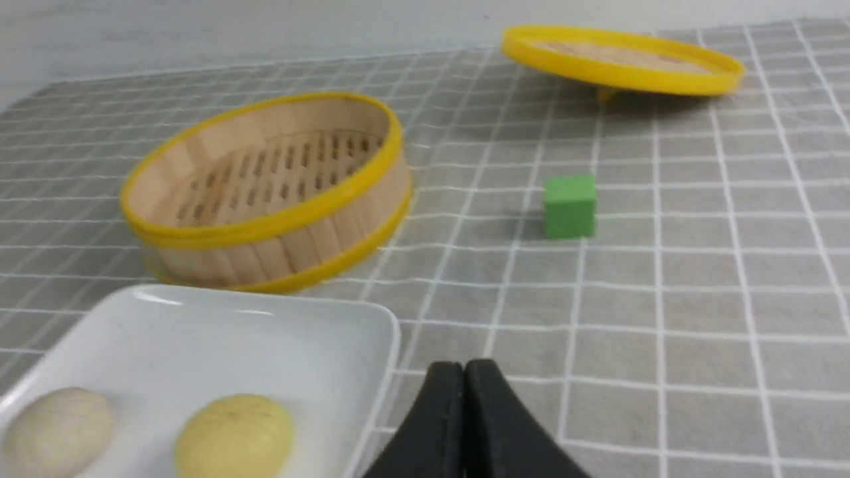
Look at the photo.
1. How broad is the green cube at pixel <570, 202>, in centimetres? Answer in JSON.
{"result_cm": 3.5}
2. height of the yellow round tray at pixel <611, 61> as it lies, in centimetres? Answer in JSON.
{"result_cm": 8.7}
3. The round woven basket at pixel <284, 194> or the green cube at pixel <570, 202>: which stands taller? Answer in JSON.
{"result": "round woven basket"}
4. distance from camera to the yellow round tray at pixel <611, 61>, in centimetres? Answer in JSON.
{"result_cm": 60.7}
